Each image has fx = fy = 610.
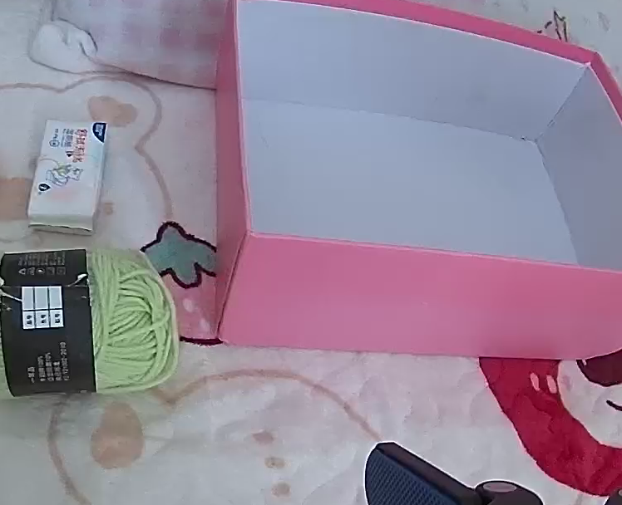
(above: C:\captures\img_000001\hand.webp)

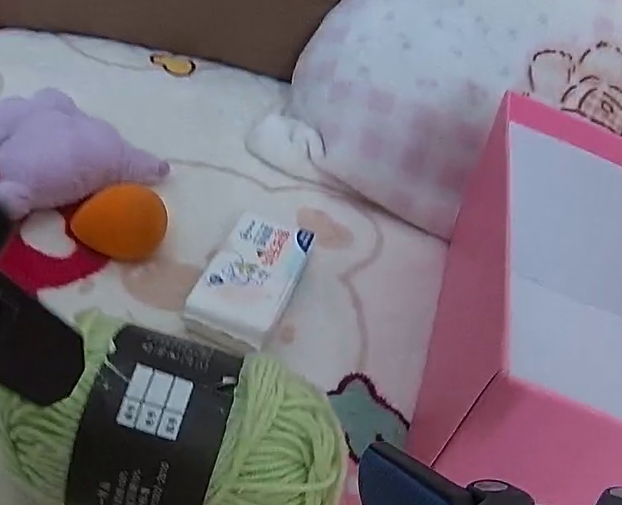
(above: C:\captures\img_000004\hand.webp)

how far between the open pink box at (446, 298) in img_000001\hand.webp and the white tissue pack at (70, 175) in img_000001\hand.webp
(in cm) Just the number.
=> 23.7
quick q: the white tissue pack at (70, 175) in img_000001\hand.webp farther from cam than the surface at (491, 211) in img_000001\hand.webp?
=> no
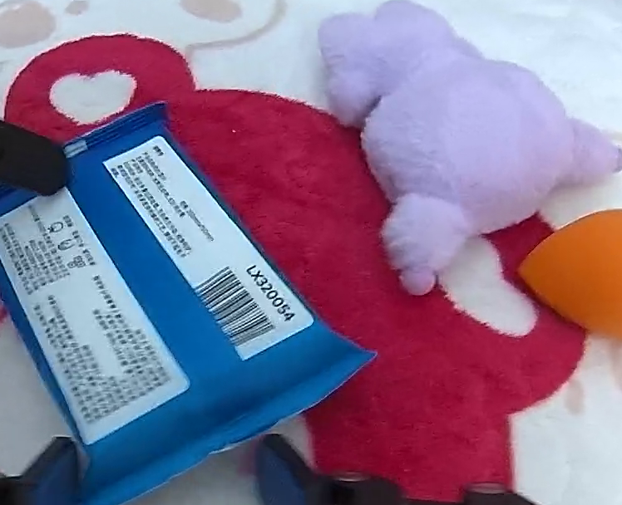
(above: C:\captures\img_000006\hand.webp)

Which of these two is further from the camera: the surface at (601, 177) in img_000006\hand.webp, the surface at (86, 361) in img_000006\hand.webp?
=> surface at (601, 177) in img_000006\hand.webp
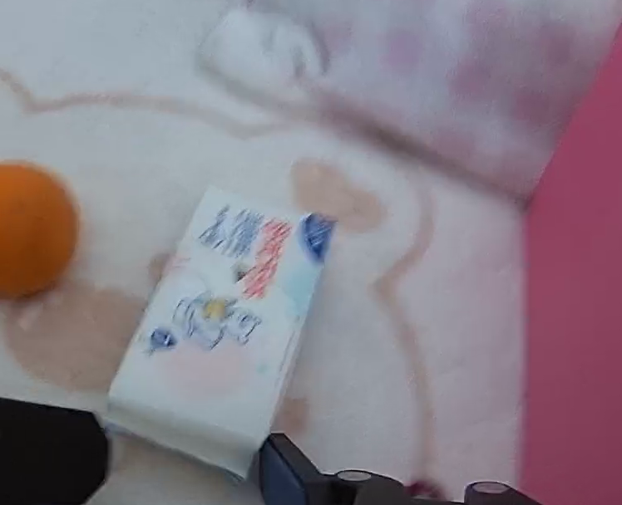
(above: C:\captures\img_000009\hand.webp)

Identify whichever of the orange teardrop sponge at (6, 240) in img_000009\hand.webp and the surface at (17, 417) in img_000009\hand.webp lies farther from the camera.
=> orange teardrop sponge at (6, 240) in img_000009\hand.webp
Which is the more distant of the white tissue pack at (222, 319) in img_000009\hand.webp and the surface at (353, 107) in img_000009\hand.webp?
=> surface at (353, 107) in img_000009\hand.webp
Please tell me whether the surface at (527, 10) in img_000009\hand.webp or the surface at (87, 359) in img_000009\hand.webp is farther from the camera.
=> surface at (527, 10) in img_000009\hand.webp
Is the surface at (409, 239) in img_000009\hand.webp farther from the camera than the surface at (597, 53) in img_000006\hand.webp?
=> no
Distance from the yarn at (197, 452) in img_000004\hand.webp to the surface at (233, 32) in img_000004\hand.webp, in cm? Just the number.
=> 37.8
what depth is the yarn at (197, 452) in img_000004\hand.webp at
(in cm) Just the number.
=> 17.2
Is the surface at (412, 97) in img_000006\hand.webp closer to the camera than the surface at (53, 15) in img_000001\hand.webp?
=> yes
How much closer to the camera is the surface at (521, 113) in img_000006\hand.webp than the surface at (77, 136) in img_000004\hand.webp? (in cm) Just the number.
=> 13.7
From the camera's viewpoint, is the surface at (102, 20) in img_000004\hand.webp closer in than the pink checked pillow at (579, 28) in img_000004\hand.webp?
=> no
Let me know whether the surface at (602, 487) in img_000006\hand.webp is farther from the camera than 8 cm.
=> yes
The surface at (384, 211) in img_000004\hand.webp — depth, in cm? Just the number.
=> 38.7
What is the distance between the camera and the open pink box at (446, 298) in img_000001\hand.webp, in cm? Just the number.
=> 31.5
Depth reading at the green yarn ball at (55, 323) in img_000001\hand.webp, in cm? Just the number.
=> 26.1
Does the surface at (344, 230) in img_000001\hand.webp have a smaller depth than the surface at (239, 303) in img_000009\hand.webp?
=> no
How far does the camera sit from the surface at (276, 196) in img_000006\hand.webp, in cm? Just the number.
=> 21.0
